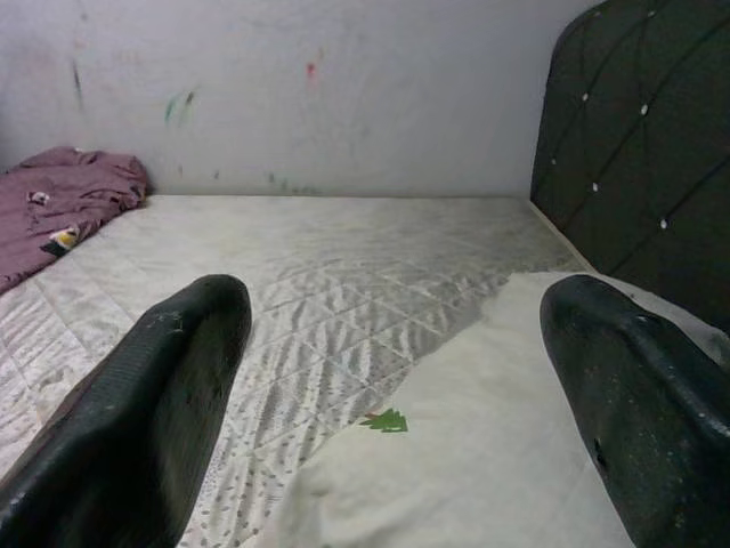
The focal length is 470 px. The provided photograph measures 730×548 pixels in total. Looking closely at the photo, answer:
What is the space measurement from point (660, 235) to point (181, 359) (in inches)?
35.06

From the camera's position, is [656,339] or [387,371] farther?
[387,371]

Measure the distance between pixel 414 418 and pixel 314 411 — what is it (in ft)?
0.776

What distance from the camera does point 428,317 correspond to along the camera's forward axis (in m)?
0.849

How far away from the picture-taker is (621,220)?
35.76 inches

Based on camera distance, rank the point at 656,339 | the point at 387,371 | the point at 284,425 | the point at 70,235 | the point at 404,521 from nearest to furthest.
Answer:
the point at 656,339
the point at 404,521
the point at 284,425
the point at 387,371
the point at 70,235

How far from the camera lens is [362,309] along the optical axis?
2.858 feet

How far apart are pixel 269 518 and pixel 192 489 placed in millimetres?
479

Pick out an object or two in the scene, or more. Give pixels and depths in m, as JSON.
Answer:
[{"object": "pillow", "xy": [479, 458], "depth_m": 0.388}]

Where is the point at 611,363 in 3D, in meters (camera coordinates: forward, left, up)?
(0.075, -0.040, -0.015)

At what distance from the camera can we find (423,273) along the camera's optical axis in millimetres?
1005

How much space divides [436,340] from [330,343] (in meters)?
0.180

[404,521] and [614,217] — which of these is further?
[614,217]

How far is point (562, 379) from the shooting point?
0.094 meters

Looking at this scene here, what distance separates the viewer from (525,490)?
36.1cm

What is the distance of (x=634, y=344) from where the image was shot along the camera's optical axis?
0.228ft

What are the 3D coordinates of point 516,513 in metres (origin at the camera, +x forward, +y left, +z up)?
(0.349, -0.113, -0.182)

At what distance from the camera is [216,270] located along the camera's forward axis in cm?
102.2
